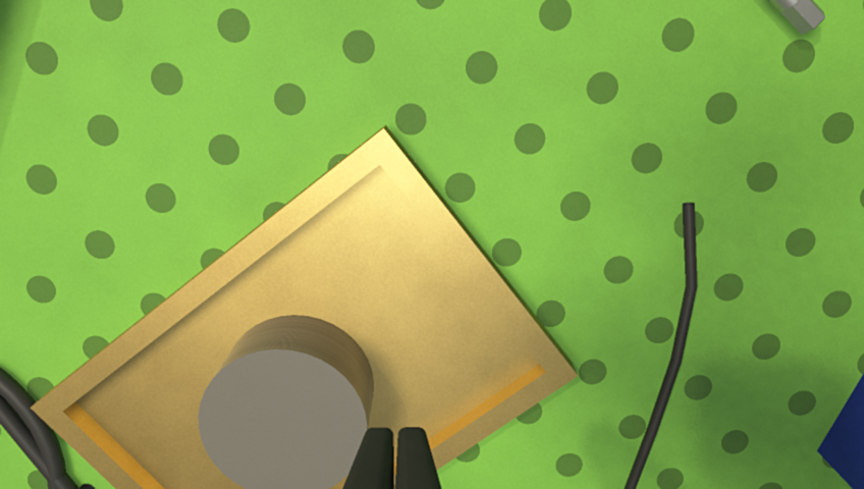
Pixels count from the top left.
Q: how far are the fingertips from the cylinder?
Options: 12 centimeters | 26 centimeters | 56 centimeters | 121 centimeters
A: 12 centimeters
Q: Q: in the gripper frame, how should the end effector translate to align with the surface at <537, 479>?
Options: right by 5 centimeters / down by 10 centimeters | left by 5 centimeters / down by 10 centimeters | left by 5 centimeters / up by 10 centimeters | right by 5 centimeters / up by 10 centimeters
A: right by 5 centimeters / down by 10 centimeters
Q: Could you estimate how far the tray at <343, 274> is from the fingertips of the gripper?
Options: 13 centimeters | 5 centimeters | 9 centimeters
A: 13 centimeters
Q: In gripper terms, how much left/right and up/down until the tool tip points at the surface at <671, 196>?
Options: right by 9 centimeters / up by 1 centimeter | left by 9 centimeters / up by 1 centimeter
A: right by 9 centimeters / up by 1 centimeter
